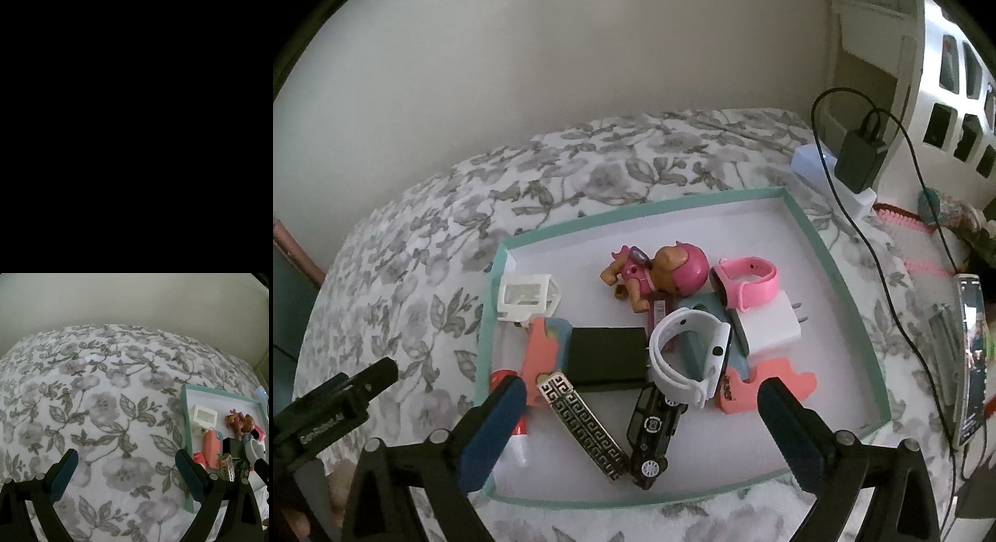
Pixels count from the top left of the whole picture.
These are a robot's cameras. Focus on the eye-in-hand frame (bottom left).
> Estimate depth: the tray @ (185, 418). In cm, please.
About 21.8 cm.
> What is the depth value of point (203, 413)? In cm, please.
It's 20.7 cm away.
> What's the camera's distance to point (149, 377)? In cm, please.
I'd estimate 28.0 cm.
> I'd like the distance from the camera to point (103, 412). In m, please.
Roughly 0.229 m from the viewpoint.
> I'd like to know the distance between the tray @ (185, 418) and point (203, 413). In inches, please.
I'd say 1.4 in.
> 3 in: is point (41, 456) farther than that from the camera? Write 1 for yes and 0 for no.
1
